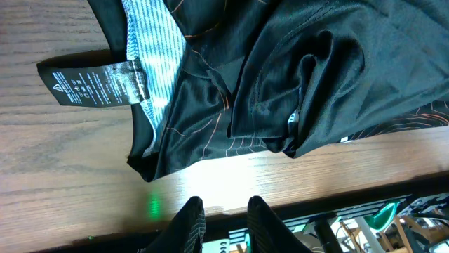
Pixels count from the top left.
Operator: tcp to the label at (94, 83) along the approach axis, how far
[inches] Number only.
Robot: 2.5
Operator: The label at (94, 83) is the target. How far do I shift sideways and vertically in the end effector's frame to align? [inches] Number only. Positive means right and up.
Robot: -3.1, 1.4
